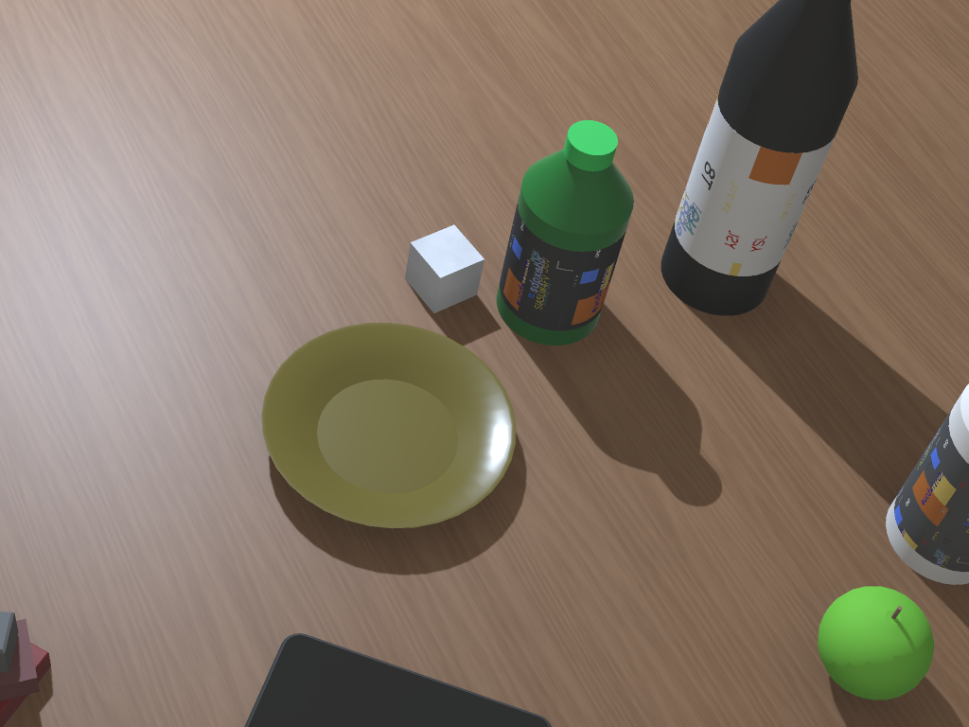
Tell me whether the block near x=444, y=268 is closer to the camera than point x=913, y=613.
No
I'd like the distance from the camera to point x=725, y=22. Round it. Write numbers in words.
One hundred twenty-one centimetres
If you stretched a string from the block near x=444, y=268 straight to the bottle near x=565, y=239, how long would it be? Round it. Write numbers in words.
Ten centimetres
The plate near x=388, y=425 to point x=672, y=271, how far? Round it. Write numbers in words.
Twenty-three centimetres
